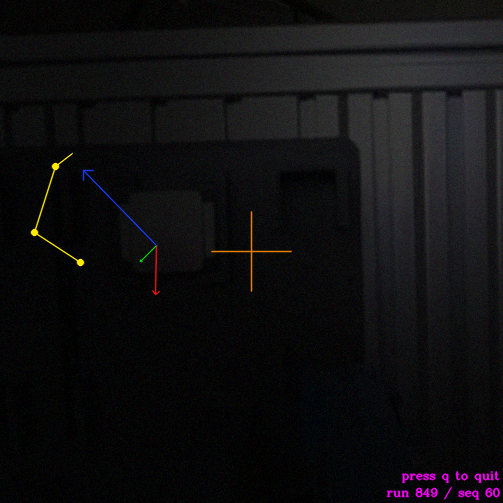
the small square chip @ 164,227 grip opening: 2 in
